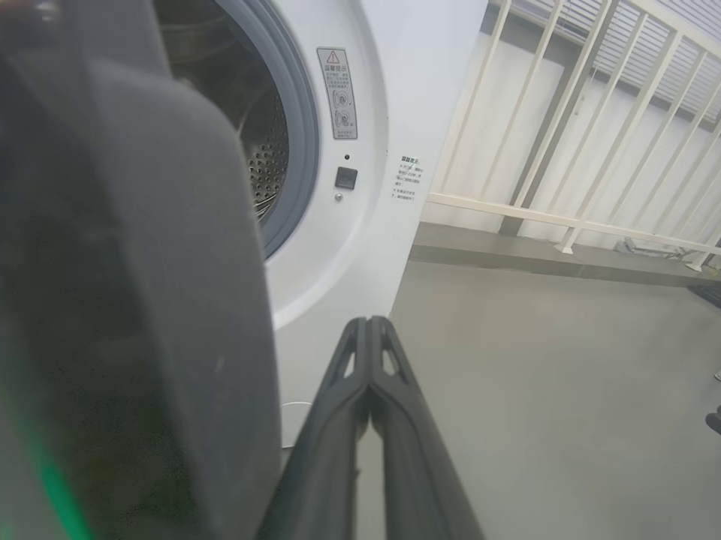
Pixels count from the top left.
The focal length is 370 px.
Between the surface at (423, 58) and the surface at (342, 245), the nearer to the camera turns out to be the surface at (423, 58).
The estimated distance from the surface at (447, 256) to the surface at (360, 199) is 102.8cm.
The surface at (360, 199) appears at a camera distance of 39.3cm.
